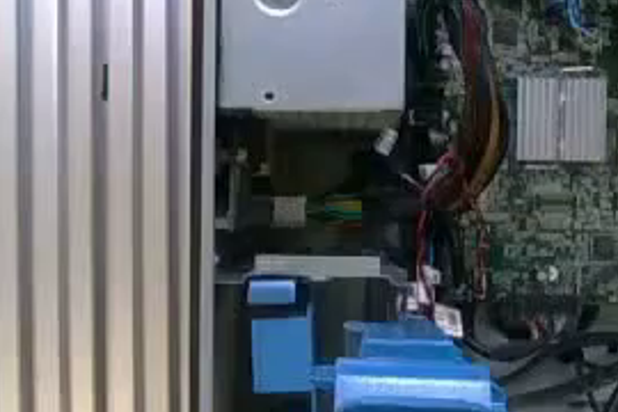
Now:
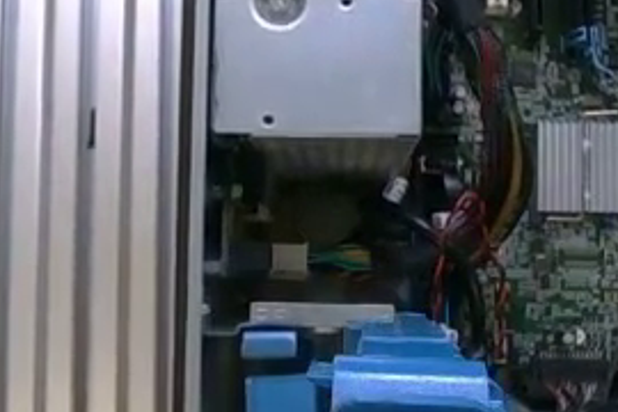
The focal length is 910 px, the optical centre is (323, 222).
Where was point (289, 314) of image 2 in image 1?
[289, 265]
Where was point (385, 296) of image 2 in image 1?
[376, 241]
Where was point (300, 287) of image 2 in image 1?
[299, 233]
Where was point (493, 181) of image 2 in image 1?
[473, 139]
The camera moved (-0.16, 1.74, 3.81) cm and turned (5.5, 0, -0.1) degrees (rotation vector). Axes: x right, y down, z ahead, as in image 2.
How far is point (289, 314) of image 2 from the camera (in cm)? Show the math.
Match in image 1: (289, 265)
Lens distortion: small
Corrected for the turn = (289, 265) rotated by (-5.5, 0, 0.1) degrees = (289, 353)
Disparity in y = 353 - 314 = 39 px
Pixels from centre = 353 - 222 = 131 px
Depth = (focal length · move down - pixels from centre · move ahead) / disparity = (910 · 1.74 - 131 · 3.81) / 39 = (1583.4 - 499.11) / 39 = 1084.29 / 39 = 27.8 cm
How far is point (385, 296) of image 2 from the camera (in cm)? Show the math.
Match in image 1: (376, 241)
Lens distortion: small
Corrected for the turn = (376, 241) rotated by (-5.5, 0, 0.1) degrees = (376, 329)
Disparity in y = 329 - 296 = 33 px
Pixels from centre = 329 - 222 = 107 px
Depth = (focal length · move down - pixels from centre · move ahead) / disparity = (910 · 1.74 - 107 · 3.81) / 33 = (1583.4 - 407.67) / 33 = 1175.73 / 33 = 35.6 cm
